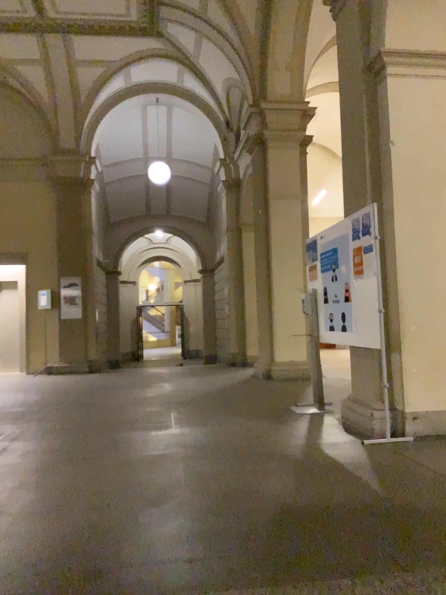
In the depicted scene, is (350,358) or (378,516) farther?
(350,358)

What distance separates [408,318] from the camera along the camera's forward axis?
409 cm

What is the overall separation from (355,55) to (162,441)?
380cm

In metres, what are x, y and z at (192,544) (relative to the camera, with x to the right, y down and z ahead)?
(-0.13, 1.12, 2.20)

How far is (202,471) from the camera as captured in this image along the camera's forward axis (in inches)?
127

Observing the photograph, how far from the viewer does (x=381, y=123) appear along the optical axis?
426cm

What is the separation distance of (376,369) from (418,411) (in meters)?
0.46

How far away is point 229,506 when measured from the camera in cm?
262

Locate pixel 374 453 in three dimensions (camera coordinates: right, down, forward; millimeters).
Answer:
(1089, 1162, 3555)

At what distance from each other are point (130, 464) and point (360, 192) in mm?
2959

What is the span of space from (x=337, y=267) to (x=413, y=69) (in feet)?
6.00

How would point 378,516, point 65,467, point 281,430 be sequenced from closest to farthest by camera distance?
point 378,516 → point 65,467 → point 281,430

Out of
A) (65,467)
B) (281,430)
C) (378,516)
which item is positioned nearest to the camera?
(378,516)

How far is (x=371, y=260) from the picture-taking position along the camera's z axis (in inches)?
159

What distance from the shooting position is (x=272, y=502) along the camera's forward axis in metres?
2.67

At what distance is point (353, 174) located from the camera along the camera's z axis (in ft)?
14.9

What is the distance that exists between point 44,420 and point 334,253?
332cm

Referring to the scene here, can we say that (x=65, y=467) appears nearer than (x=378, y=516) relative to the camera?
No

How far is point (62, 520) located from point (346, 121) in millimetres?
4048

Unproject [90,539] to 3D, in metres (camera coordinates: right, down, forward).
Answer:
(-0.61, 1.15, 2.30)

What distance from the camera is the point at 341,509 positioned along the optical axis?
2.55 metres

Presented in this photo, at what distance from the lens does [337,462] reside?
11.0ft
